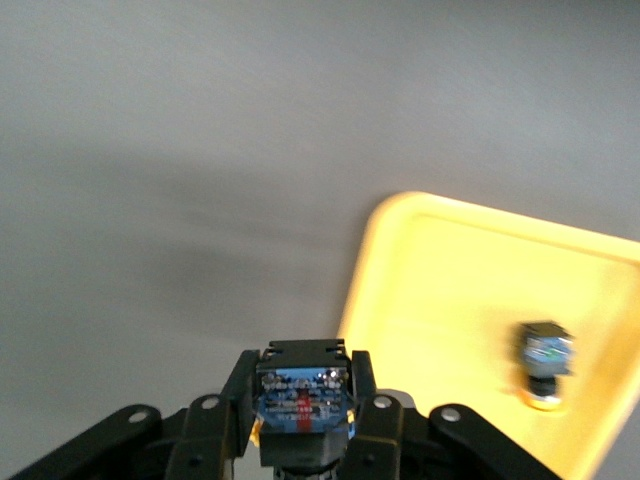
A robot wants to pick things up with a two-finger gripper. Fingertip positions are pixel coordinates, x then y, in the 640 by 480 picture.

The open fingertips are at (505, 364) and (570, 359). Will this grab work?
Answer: Yes

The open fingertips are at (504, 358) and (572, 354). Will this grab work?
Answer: Yes

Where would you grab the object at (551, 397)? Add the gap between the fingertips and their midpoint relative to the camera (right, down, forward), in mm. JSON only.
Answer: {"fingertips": [[494, 370], [584, 350]], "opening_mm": 81, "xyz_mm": [200, 110, 356]}

